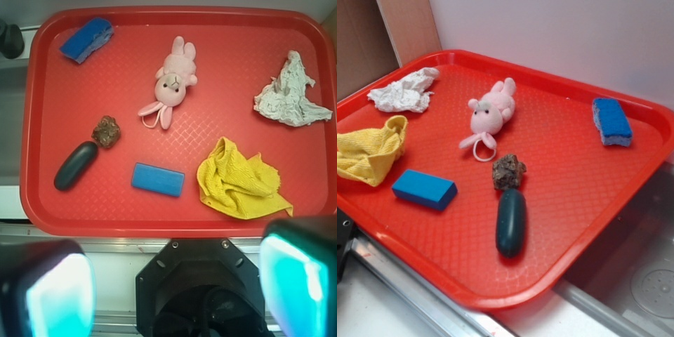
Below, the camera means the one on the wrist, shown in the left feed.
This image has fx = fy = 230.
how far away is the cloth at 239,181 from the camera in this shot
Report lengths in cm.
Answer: 24.7 centimetres or so.
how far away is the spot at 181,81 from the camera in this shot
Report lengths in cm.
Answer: 27.3 centimetres or so.
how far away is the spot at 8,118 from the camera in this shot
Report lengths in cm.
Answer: 30.8 centimetres or so.
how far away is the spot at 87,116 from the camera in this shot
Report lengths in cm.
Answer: 29.3 centimetres or so.
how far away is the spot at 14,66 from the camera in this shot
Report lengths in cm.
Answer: 31.2 centimetres or so.
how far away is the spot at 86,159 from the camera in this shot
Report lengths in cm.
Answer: 27.6 centimetres or so.
